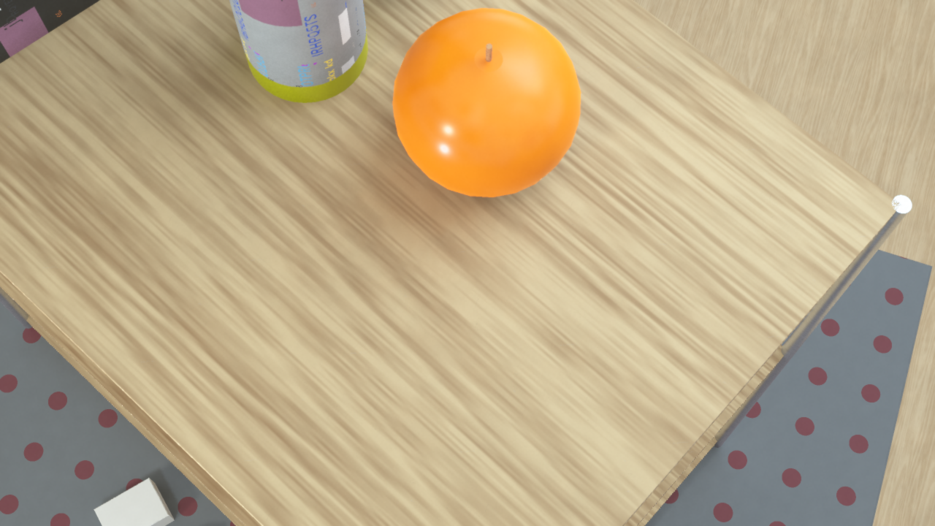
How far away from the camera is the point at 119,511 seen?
0.962m

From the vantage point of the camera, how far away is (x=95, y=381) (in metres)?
1.004

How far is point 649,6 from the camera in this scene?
76.74 inches

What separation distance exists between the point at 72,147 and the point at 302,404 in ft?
0.530

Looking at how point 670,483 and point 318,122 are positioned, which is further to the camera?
point 670,483

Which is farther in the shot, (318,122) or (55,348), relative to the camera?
(55,348)

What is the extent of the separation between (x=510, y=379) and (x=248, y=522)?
259 mm

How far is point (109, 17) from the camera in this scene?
620 millimetres

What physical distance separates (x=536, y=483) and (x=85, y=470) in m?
0.557

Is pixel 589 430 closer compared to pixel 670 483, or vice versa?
pixel 589 430

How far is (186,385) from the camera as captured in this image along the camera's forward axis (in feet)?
1.821

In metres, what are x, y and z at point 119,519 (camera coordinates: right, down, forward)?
(-0.254, 0.187, 0.960)

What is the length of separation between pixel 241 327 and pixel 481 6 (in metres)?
0.191

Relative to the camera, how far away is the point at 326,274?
1.882ft

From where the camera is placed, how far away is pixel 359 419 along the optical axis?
55.0cm

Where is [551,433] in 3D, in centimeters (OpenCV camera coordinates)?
(3.5, 7.1, 54.9)

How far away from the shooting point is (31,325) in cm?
103.2
